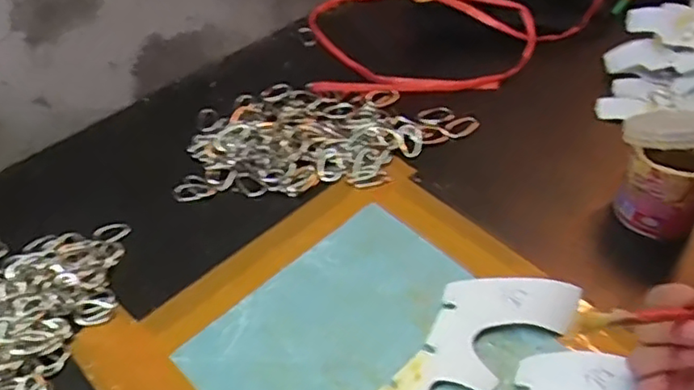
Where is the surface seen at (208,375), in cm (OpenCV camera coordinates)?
(-9.8, 12.8, 43.8)

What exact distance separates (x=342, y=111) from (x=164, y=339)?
29.0 centimetres

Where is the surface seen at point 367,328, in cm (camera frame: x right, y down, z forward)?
(1.5, 9.8, 45.4)

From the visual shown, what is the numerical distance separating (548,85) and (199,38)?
1.265 feet

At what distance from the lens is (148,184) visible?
661mm

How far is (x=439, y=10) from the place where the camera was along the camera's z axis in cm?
72.6

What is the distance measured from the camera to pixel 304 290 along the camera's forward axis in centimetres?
48.2

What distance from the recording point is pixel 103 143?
0.665m

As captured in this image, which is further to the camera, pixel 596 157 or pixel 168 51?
pixel 168 51

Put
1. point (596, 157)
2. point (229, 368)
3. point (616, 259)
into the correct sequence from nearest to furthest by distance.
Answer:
point (229, 368)
point (616, 259)
point (596, 157)

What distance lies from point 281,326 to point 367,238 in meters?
0.103

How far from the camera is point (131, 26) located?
2.096ft

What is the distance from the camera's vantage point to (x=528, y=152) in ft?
1.917

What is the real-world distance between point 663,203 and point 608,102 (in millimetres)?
172

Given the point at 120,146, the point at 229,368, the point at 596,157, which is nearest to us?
the point at 229,368

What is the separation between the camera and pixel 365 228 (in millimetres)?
519

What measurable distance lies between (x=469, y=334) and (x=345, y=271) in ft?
0.365

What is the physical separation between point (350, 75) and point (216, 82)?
0.152 m

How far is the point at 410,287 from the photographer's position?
47.9cm

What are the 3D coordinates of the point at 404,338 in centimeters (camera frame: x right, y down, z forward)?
(4.2, 10.4, 44.5)

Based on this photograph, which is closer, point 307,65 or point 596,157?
point 596,157

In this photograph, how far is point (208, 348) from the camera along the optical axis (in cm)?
45.4

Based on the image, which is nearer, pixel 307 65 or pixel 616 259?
pixel 616 259
